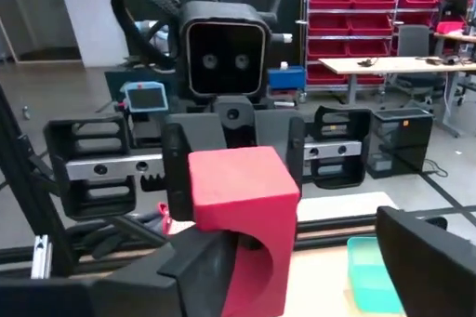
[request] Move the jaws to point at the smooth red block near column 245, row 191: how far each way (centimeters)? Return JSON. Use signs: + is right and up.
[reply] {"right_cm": -2.0, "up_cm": 2.0}
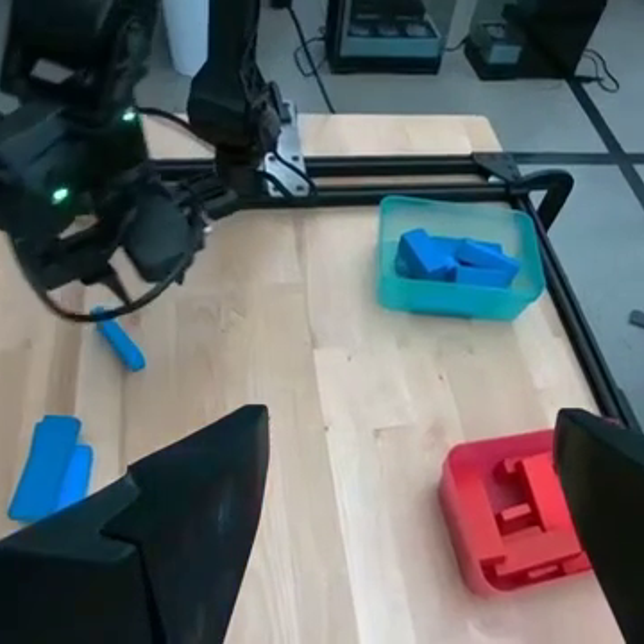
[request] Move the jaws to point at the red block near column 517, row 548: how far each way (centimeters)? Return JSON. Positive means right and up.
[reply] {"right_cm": 11.8, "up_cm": -29.1}
